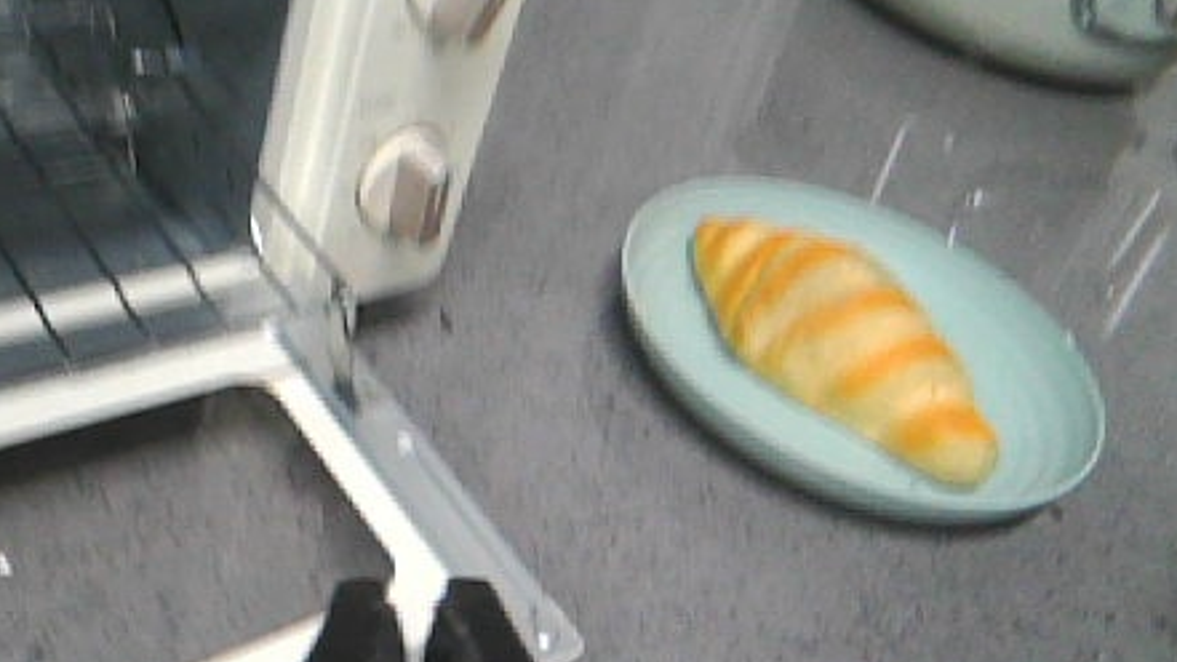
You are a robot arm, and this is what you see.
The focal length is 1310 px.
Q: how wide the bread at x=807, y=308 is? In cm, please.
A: 6.3 cm, roughly.
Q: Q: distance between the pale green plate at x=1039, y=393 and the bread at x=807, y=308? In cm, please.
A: roughly 12.2 cm
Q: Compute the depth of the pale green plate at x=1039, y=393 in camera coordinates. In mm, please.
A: It's roughly 563 mm from the lens.
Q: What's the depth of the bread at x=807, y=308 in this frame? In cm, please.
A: About 52.4 cm.
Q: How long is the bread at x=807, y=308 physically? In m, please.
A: I make the bread at x=807, y=308 about 0.138 m.
